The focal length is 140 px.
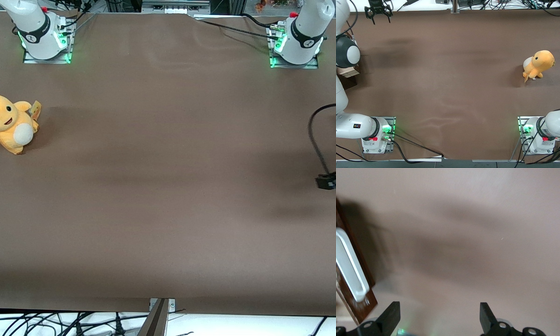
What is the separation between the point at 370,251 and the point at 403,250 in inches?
5.37

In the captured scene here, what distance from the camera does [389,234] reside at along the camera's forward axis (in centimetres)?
45.2

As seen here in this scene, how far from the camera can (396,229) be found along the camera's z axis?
1.443 feet

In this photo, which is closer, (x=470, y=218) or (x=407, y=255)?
(x=470, y=218)

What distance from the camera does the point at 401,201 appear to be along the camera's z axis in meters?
0.395

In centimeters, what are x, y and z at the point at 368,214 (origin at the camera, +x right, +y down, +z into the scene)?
(-26.0, -12.7, 43.2)

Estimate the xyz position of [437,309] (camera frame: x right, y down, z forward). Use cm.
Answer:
(-4.8, 23.7, 57.6)

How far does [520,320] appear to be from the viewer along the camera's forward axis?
0.523 meters

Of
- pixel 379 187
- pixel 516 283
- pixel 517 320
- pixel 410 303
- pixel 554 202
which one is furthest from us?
pixel 410 303

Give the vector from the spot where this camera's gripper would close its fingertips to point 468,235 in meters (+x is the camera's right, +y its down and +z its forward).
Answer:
(0.071, -0.109, 0.242)

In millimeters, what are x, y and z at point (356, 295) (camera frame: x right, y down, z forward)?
(-246, 112, 359)

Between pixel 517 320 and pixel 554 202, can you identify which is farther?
pixel 517 320

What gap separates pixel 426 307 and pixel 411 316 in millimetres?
109

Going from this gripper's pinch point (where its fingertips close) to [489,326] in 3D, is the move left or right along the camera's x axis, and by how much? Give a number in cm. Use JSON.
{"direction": "right", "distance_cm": 4.5}

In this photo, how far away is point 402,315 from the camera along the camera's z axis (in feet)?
2.083

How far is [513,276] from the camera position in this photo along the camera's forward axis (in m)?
0.442

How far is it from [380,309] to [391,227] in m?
0.433

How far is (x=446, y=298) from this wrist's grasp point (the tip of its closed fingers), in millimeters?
396

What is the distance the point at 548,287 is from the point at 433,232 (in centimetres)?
40.9

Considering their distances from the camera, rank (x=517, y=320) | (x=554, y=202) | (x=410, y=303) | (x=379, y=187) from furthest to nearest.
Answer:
(x=410, y=303), (x=517, y=320), (x=379, y=187), (x=554, y=202)

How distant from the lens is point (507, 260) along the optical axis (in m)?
0.420

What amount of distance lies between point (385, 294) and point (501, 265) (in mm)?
491

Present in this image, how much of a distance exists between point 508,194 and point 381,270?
0.504 metres

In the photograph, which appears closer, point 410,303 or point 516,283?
point 516,283

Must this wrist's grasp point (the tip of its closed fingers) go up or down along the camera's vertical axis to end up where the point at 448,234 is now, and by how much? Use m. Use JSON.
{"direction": "up", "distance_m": 0.112}

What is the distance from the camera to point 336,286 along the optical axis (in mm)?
317

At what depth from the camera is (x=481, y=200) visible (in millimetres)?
356
